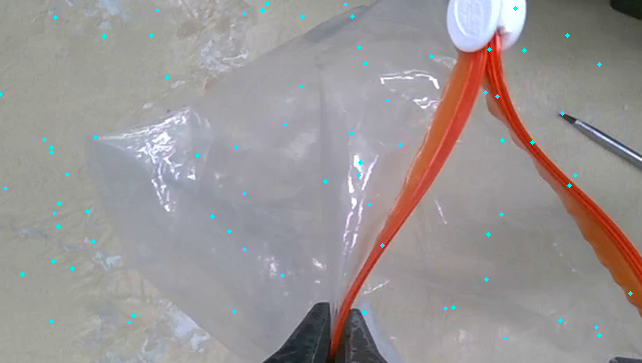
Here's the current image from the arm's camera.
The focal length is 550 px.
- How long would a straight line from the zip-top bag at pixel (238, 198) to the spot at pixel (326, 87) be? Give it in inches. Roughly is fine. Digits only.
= 3
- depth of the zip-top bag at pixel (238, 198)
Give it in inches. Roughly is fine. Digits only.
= 13
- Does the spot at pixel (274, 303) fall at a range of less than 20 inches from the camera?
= Yes.
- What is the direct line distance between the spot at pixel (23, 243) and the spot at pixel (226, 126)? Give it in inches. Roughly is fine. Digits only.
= 6
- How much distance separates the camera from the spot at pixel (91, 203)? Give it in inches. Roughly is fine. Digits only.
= 14
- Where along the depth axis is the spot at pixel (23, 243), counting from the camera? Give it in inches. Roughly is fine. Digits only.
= 14
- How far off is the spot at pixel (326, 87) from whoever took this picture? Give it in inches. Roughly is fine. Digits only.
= 13
